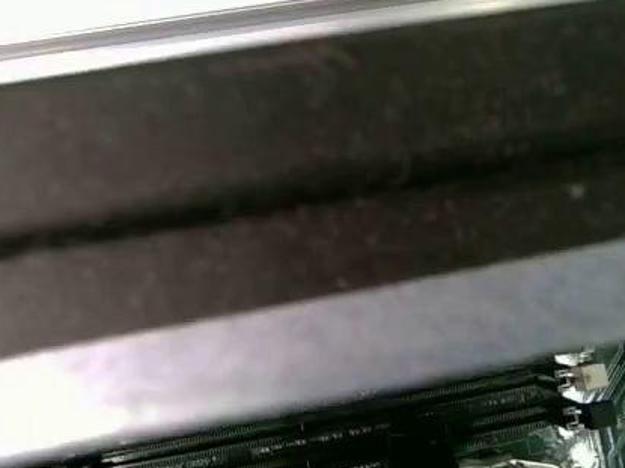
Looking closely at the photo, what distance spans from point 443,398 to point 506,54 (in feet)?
0.51

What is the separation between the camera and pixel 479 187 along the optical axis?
0.03 meters

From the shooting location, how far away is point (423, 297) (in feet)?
0.10

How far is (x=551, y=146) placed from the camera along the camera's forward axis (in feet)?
0.10

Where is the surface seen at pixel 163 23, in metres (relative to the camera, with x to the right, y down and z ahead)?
(-0.052, -0.075, 0.213)

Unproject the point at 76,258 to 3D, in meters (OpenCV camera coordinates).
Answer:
(-0.012, 0.001, 0.031)

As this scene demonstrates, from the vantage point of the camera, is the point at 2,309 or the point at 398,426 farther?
the point at 398,426

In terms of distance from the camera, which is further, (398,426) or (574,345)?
(398,426)

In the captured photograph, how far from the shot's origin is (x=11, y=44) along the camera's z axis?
0.699 feet

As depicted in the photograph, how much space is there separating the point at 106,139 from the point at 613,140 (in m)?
0.03

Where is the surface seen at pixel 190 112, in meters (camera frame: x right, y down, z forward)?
(-0.006, -0.006, 0.030)

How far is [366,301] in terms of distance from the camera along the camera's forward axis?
3.0cm

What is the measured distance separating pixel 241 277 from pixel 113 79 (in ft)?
0.04

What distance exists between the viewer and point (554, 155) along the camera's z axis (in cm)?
3.0

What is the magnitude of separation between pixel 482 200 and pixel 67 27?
218 mm

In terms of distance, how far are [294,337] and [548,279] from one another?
0.044ft

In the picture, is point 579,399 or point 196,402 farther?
point 579,399

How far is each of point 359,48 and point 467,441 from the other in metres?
0.16

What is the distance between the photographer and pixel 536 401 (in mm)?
169

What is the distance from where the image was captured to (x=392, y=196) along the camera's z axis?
3.1 cm

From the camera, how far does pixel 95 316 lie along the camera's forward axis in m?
0.03
